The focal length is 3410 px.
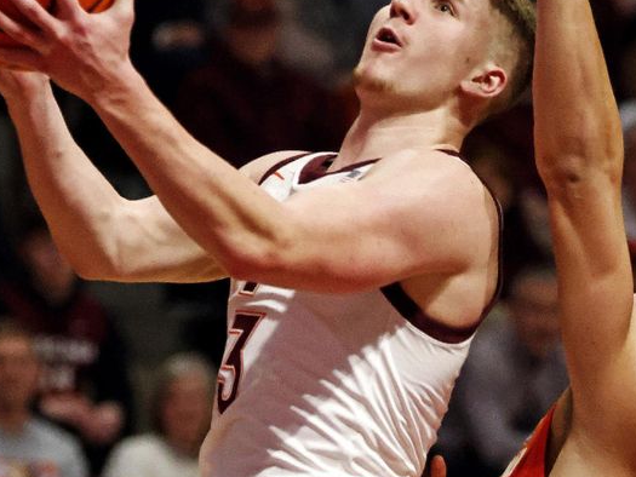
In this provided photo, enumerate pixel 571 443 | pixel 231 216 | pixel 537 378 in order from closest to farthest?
pixel 231 216 < pixel 571 443 < pixel 537 378

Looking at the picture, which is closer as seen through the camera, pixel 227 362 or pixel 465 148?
pixel 227 362

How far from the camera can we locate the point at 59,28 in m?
6.05

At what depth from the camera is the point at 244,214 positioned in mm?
6115

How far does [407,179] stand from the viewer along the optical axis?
678 centimetres

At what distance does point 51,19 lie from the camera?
19.9 feet

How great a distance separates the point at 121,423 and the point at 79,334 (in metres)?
0.48

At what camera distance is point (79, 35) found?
6.05 m

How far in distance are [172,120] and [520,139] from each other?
41.7 ft

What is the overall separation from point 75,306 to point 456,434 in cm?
195

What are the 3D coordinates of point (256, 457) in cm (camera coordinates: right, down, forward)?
(-12, 44, 689)

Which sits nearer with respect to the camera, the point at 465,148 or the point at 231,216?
the point at 231,216

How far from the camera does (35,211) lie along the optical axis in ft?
53.4

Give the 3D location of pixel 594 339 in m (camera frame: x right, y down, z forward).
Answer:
(0.56, 0.21, 6.96)

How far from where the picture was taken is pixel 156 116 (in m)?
6.07

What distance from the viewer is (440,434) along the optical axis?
48.8 ft

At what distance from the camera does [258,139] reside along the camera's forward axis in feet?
55.5

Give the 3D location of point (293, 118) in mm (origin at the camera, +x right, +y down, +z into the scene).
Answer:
(-121, -603, 17091)

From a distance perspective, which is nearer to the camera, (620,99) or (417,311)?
(417,311)

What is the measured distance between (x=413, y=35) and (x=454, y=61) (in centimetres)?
11

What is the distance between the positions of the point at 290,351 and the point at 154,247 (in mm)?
864

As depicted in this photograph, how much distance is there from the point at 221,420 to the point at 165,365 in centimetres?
920

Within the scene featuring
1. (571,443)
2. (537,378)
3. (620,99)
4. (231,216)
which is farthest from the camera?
(620,99)
